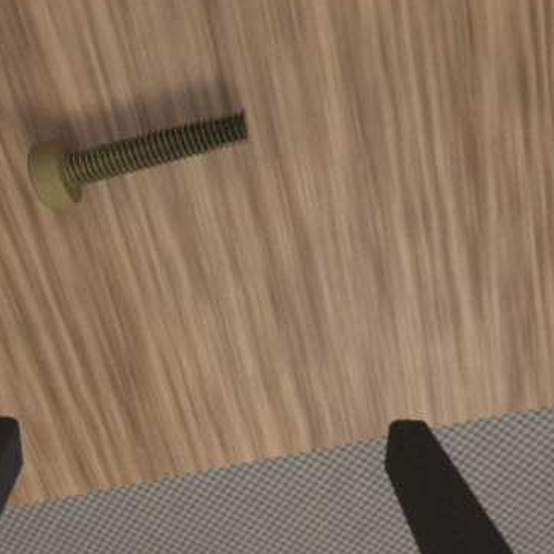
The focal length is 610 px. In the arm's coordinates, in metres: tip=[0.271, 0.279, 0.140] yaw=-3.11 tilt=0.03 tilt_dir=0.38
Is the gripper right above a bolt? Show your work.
Bolt: pixel (75, 169)
Spot straight below the gripper: (218, 169)
Gap right in the picture ≈ -0.062 m
Gap up in the picture ≈ 0.004 m
Picture right, in the arm's axes = (cos(yaw), sin(yaw)) = (cos(-3.11), sin(-3.11)) = (-1.000, -0.032)
Picture up, in the arm's axes = (-sin(yaw), cos(yaw)) = (0.032, -1.000)
Move = gap right × picture right + gap up × picture up = -0.062 × (-1.000, -0.032) + 0.004 × (0.032, -1.000) = (0.062, -0.002) m
Target = tip + move = (0.271, 0.279) + (0.062, -0.002) = (0.333, 0.277) m
Length of the move = √(0.062² + (-0.002)²) = 0.062 m
Lined up (within 0.02 m)? 0.062 ≥ 0.02, so no
